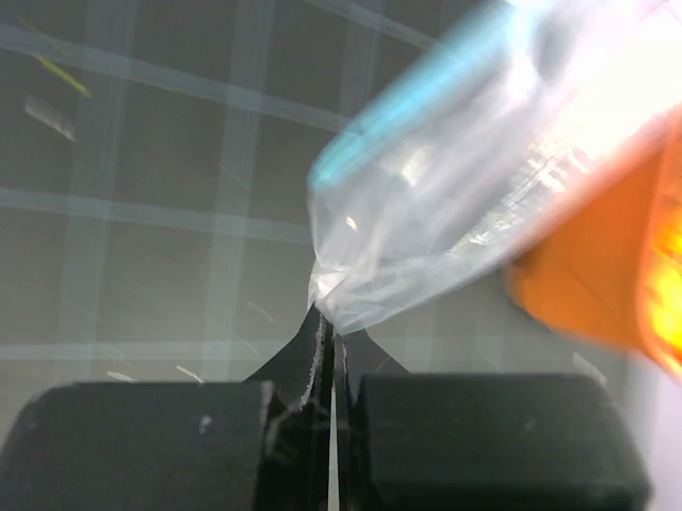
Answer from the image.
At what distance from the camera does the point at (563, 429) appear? Roughly 3.1 cm.
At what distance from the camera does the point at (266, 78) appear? Roughly 35.7 cm.
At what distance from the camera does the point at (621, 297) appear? Roughly 37.0 cm.
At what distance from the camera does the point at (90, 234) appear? Roughly 30.6 cm.
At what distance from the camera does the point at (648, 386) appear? Roughly 66.4 cm.
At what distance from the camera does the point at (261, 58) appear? Roughly 35.4 cm.
